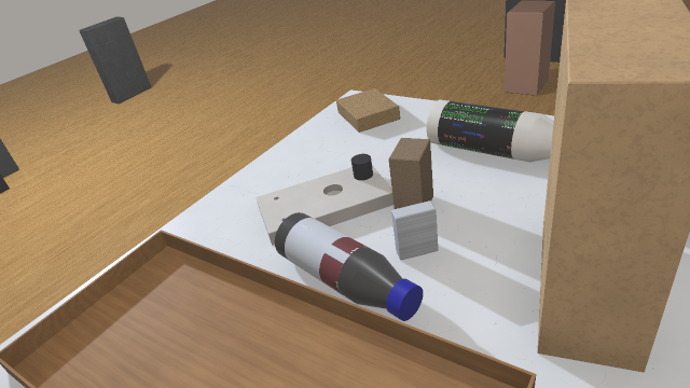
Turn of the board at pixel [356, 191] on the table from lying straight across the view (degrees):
19°
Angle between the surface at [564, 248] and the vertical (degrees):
0°
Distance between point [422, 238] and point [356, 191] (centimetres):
11.3 cm
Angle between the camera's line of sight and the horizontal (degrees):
34°
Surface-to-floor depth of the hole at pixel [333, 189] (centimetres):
0.9 cm
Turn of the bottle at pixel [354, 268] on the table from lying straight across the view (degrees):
45°
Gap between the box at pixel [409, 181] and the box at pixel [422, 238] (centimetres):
3.6 cm
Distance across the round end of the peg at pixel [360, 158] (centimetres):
2.3 cm
